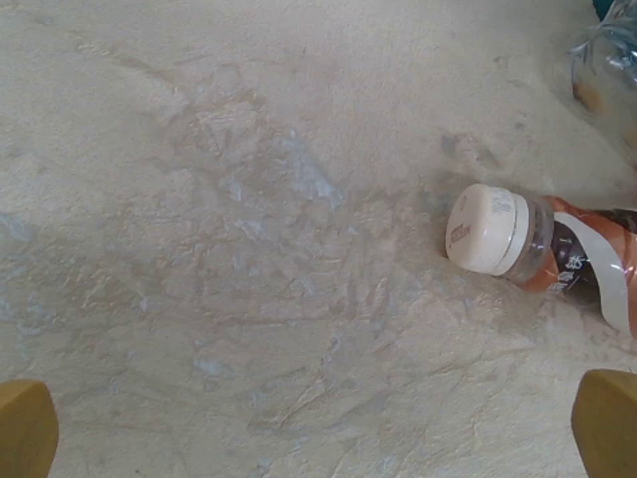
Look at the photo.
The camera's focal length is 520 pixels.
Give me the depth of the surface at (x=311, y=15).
220 mm
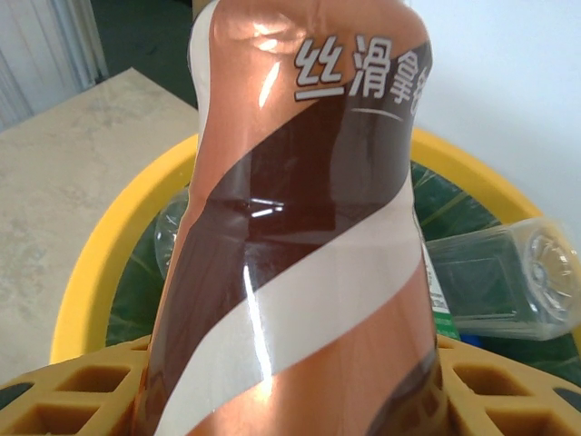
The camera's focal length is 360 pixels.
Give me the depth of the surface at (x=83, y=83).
692 mm
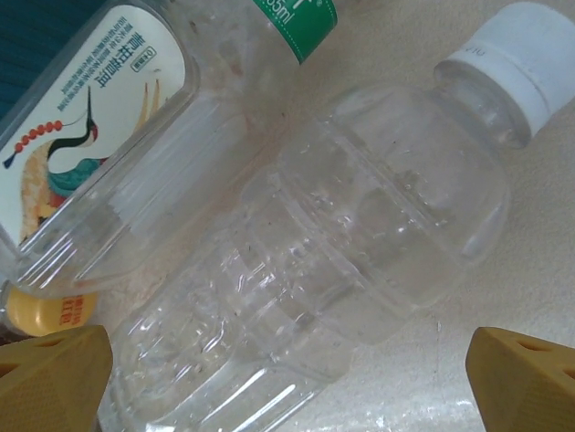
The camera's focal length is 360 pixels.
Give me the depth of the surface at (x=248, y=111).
112 mm
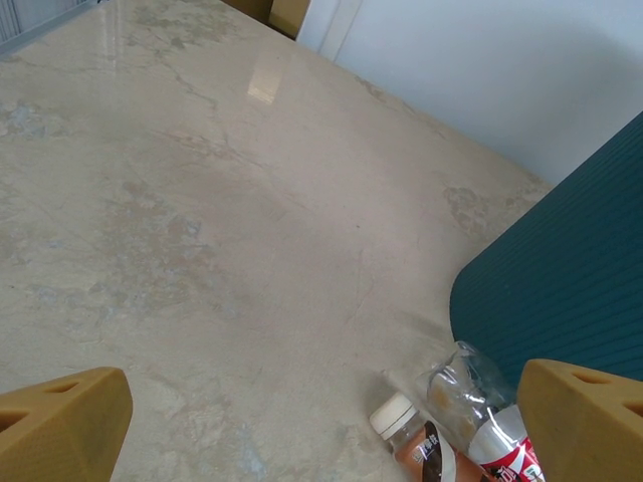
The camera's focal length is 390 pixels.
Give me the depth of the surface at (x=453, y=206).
473 mm
